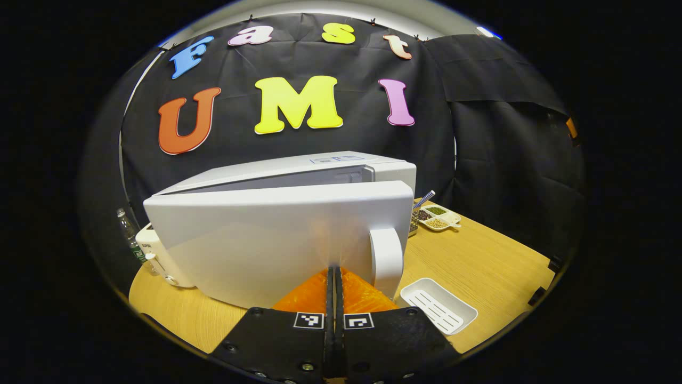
Euclidean distance the empty-looking white tray at [438, 305] to the spot at [368, 305]: 8.9 inches
the spot at [338, 228]-to-spot at [431, 245] depth gap: 9.4 inches
depth reading for the empty-looking white tray at [438, 305]: 7.3 inches
the microwave oven at [298, 213] depth value: 4.6 inches
the spot at [237, 140] camera distance: 19.5 inches
the spot at [467, 281] distance from lens: 8.7 inches
the spot at [260, 261] depth value: 5.1 inches
